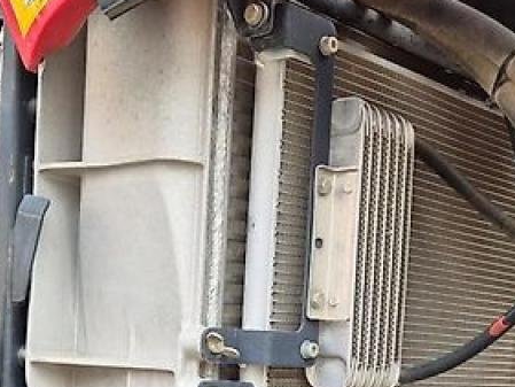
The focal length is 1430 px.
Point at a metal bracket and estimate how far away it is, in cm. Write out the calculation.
Pixel: (319, 53)
Endpoints: (268, 364), (301, 6)
Size in the image = √((301 − 268)² + (364 − 6)²) = 360 px
Physical size ≈ 30.6 cm
Depth = focal length × physical size / size in the image = 1430 × 30.6 / 360 = 121.5 cm
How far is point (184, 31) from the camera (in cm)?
120.6
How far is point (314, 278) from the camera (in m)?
1.24
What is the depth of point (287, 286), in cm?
124.2
